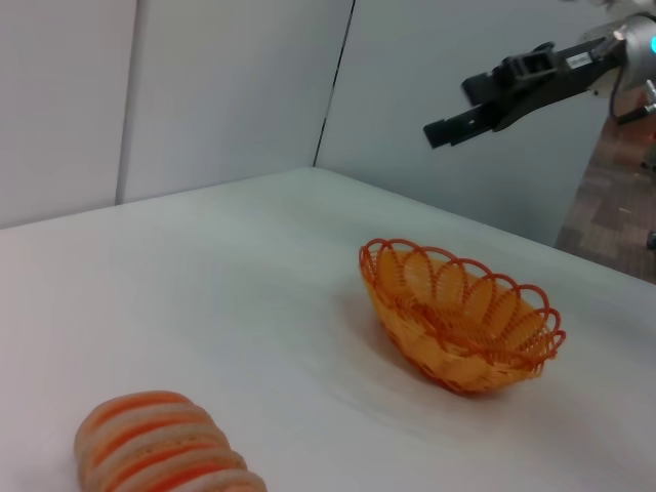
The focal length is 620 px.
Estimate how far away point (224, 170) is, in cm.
72.2
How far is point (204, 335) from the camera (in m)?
0.401
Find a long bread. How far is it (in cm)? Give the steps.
Pixel: (165, 444)
Edges: (74, 441), (228, 441)
Size in the image = 228 - 74 = 154 px
Physical size ≈ 6.4 cm
Distance from the camera = focal length × physical size / size in the image = 620 × 6.4 / 154 = 25.8 cm
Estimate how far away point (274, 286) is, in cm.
49.6
